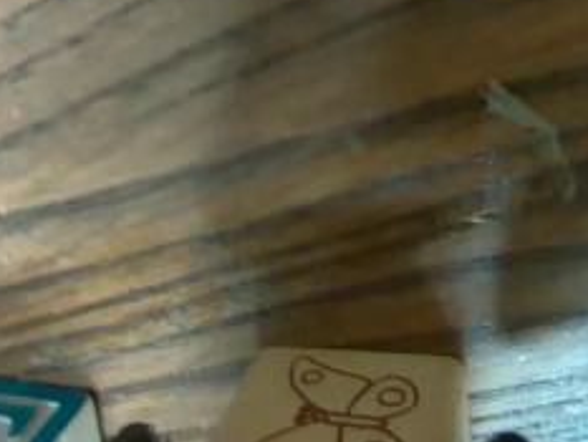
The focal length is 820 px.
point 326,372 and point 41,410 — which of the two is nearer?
point 326,372

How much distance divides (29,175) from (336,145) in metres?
0.046

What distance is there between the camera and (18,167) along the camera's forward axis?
0.393 ft

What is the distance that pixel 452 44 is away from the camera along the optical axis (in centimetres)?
9.4

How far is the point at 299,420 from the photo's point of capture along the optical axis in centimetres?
9.9

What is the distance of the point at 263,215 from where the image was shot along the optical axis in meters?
0.111

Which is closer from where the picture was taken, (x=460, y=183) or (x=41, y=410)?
(x=460, y=183)

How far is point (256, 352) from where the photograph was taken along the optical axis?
121 millimetres

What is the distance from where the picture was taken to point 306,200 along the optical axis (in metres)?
0.108

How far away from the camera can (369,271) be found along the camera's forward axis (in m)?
0.110

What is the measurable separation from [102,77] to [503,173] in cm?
5.4

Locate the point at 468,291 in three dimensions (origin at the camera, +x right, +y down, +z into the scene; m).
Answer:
(0.023, 0.009, 0.107)

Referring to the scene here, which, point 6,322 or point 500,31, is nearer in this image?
point 500,31

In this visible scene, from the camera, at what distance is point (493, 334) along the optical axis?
109 millimetres

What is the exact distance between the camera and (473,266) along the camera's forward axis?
4.14 inches

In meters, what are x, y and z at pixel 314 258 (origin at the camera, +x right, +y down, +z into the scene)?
(0.003, 0.005, 0.112)

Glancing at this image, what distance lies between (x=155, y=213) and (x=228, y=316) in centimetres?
1.8

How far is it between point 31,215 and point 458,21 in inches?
2.69

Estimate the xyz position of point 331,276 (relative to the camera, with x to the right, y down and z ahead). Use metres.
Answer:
(0.005, 0.007, 0.112)

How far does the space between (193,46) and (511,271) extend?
50 mm

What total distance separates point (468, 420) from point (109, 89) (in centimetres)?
6.6
